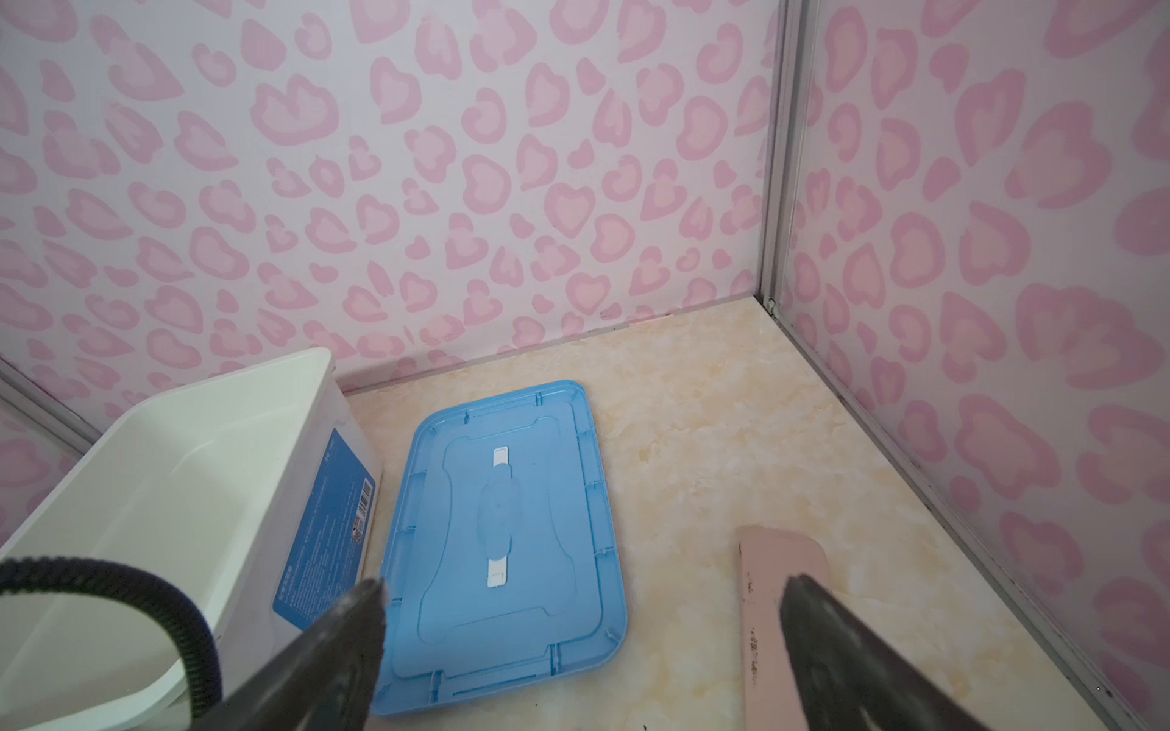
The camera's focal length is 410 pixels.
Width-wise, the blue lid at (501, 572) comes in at 0.250 metres.
